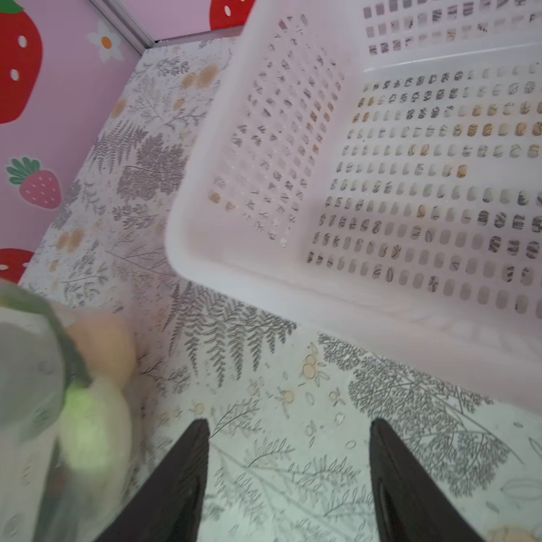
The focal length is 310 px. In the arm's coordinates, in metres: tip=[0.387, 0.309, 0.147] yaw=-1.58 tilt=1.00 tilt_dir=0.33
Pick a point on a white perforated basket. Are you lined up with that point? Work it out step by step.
White perforated basket: at (458, 174)
Where the gripper would land if lowered vertically: (377, 429)
Offset right in the picture ≈ 0.081 m
Offset up in the picture ≈ 0.154 m
Picture right, in the arm's axes = (cos(yaw), sin(yaw)) = (cos(-1.58), sin(-1.58)) = (-0.009, -1.000)
Picture up, in the arm's axes = (-sin(yaw), cos(yaw)) = (1.000, -0.009)
Move = offset right · picture right + offset up · picture up = 0.081 · (-0.009, -1.000) + 0.154 · (1.000, -0.009) = (0.153, -0.082) m
New position = tip + move = (0.387, 0.309) + (0.153, -0.082) = (0.540, 0.227) m
Length of the move = √(0.153² + (-0.082)²) = 0.174 m
Lined up (within 0.02 m)? 0.174 ≥ 0.02, so no
